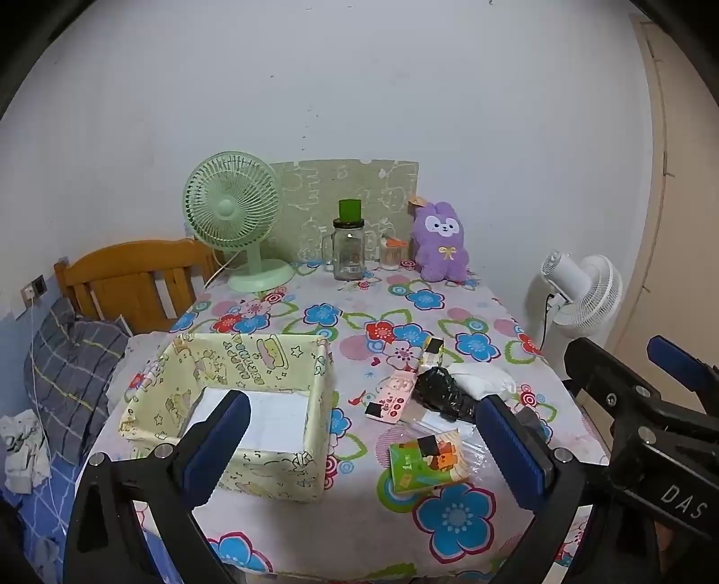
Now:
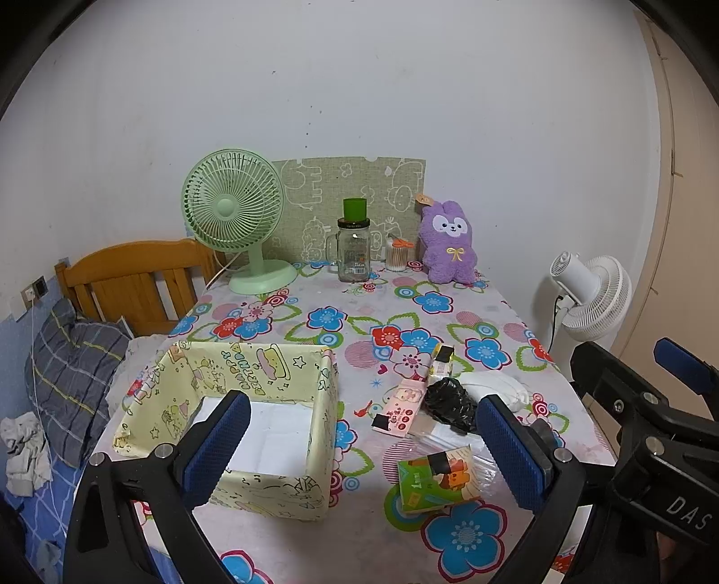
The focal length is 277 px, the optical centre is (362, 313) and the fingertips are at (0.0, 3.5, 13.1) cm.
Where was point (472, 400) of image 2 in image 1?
[460, 389]
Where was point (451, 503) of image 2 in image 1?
[441, 484]
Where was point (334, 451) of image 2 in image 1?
[329, 436]
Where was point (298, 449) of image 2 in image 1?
[295, 430]
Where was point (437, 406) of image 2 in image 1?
[426, 394]
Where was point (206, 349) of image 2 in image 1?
[209, 340]
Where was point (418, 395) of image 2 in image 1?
[409, 384]
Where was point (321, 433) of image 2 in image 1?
[317, 414]
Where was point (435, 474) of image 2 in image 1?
[424, 456]
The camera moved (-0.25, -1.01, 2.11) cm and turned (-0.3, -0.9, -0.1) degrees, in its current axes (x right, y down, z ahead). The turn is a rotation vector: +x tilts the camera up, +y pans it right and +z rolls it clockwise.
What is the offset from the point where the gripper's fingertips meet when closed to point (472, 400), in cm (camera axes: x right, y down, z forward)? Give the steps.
In image 1: (460, 389)
Lens distortion: too large to triangulate
Depth by eye ≈ 29.1 cm
Right of the camera ≈ 12.7 cm
Down from the camera ≈ 10.1 cm
From the fingertips = (right, down, depth) - fingertips = (12.7, 10.1, 29.1) - (0.0, 3.5, 13.1) = (12.7, 6.6, 16.0) cm
Between the fingers? no
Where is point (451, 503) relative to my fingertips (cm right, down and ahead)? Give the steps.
In image 1: (441, 484)
Lens distortion: too large to triangulate
Depth by eye ≈ 19.0 cm
Right of the camera ≈ 7.7 cm
Down from the camera ≈ 16.5 cm
From the fingertips = (right, down, depth) - fingertips = (7.7, 16.5, 19.0) - (0.0, 3.5, 13.1) = (7.7, 13.0, 5.9) cm
Between the fingers? no
